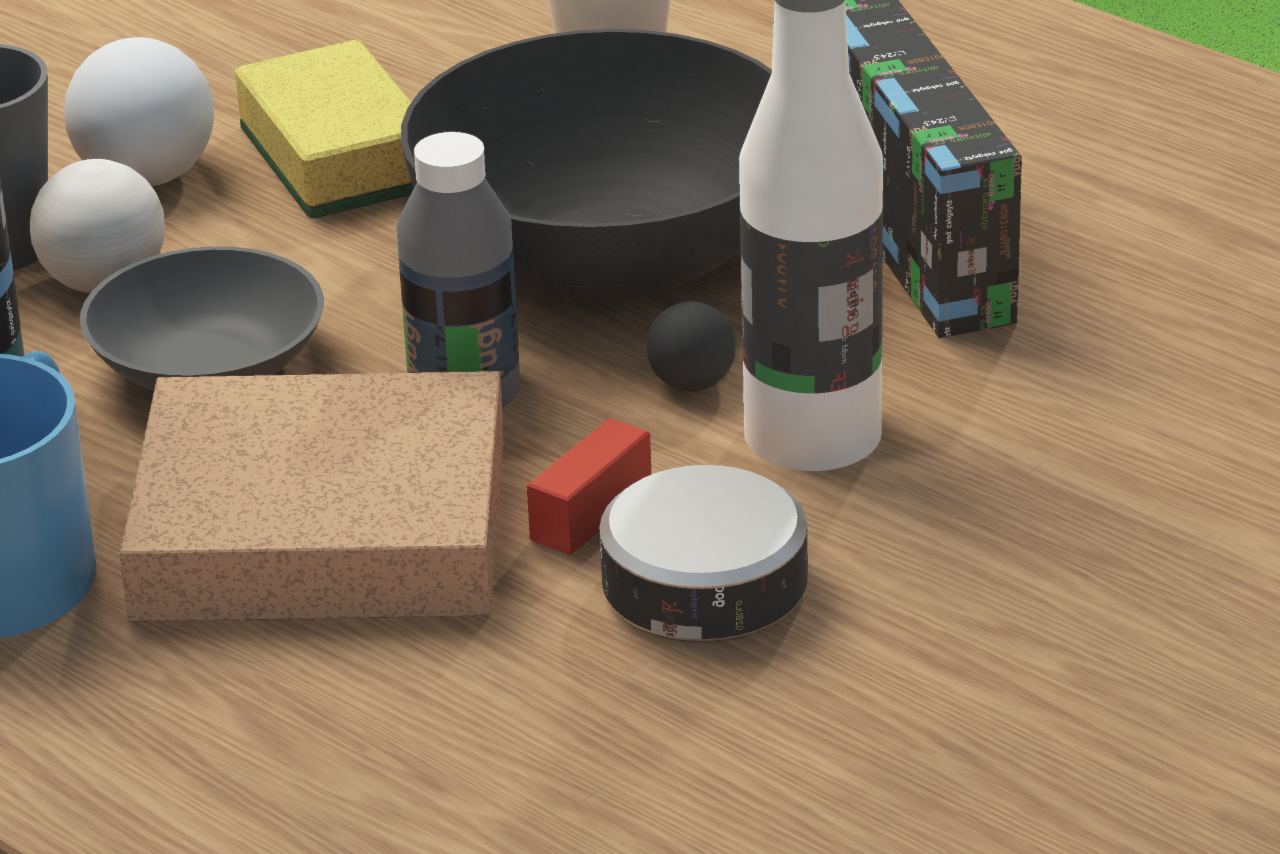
Distance from camera to the box located at x=316, y=497: does it exceed 3.8 ft? Return a boolean.
Answer: true
Depth reading at the ball located at x=95, y=222? Answer in feet. Digits only.
Answer: 5.9
How far away does the mug located at x=41, y=497 sit from the point where this was shot? Answer in feet. Digits only.
Answer: 5.2
What depth would a depth sensor at the camera report for the block located at x=586, y=485? Answer in feet. Digits only.
Answer: 5.4
Is the surface at x=622, y=622 nearer than 8 ft to the camera or not? Return a boolean.
Answer: true
Checking: how far is the surface at x=737, y=759 from the box located at x=316, y=497? Answer in feet. Digits only.
Answer: 0.7
In the actual world, the block located at x=586, y=485 is how far from the ball located at x=95, y=222? Answer in feet. Digits only.
Answer: 1.0
Find the depth of the surface at x=859, y=616. Answer in feet. Digits only.
Answer: 5.2
